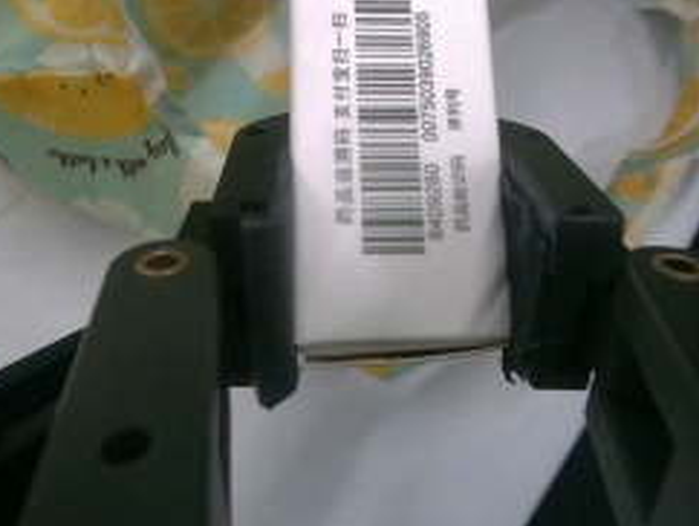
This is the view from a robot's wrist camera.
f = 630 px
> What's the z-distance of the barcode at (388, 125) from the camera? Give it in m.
From the lens, the barcode at (388, 125) is about 0.079 metres away.
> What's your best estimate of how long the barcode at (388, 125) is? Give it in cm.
Measured along its longest side, the barcode at (388, 125) is about 3.4 centimetres.
